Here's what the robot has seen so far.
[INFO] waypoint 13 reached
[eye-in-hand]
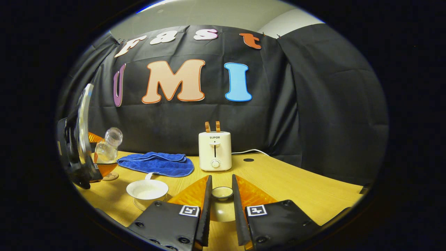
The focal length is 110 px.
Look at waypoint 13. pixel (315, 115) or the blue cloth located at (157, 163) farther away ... pixel (315, 115)
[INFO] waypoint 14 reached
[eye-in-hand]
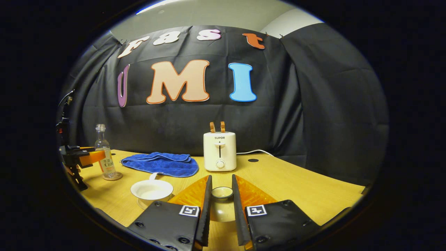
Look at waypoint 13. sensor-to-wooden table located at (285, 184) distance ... 27.4 centimetres
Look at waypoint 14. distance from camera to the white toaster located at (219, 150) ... 44.2 centimetres
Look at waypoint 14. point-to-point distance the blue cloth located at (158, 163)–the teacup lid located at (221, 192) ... 47.0 centimetres
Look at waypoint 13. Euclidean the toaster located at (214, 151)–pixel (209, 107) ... 34.7 centimetres
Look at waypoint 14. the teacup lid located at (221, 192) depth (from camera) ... 11.1 centimetres
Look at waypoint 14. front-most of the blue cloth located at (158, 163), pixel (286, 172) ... pixel (286, 172)
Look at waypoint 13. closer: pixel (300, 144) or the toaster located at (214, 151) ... the toaster located at (214, 151)
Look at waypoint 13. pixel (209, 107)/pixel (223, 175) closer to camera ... pixel (223, 175)
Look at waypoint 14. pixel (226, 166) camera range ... 44.4 centimetres
